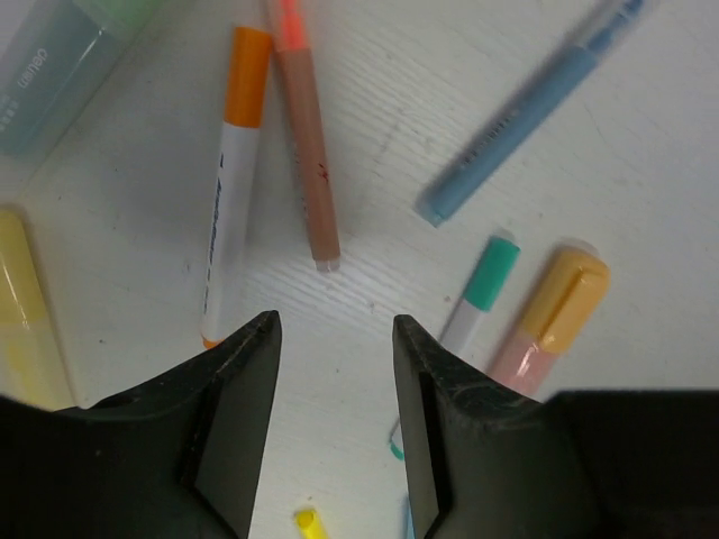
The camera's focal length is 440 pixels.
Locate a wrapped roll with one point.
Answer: No wrapped roll in view
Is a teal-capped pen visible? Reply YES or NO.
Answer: YES
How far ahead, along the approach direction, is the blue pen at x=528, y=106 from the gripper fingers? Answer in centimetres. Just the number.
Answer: 7.1
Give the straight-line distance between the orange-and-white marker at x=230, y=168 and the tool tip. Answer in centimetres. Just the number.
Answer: 6.8
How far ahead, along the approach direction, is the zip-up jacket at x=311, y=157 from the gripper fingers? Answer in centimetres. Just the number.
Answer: No zip-up jacket visible
